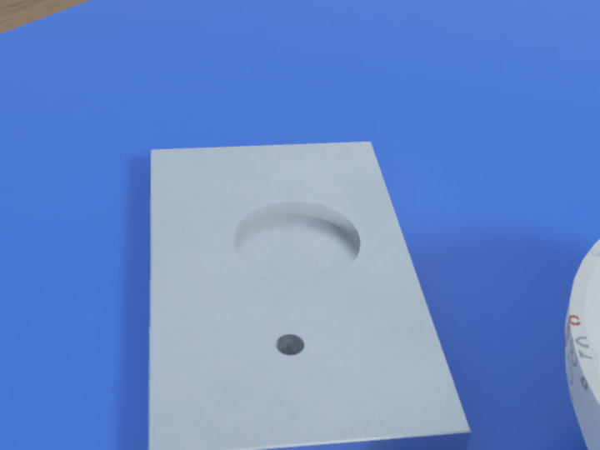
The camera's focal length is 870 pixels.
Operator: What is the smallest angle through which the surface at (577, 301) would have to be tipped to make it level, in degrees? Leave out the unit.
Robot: 0
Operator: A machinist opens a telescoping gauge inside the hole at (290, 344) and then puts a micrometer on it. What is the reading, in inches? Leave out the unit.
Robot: 0.4
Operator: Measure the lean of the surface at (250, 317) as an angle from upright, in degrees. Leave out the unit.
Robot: 90
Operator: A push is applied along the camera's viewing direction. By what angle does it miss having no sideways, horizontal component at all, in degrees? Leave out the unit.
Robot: 51
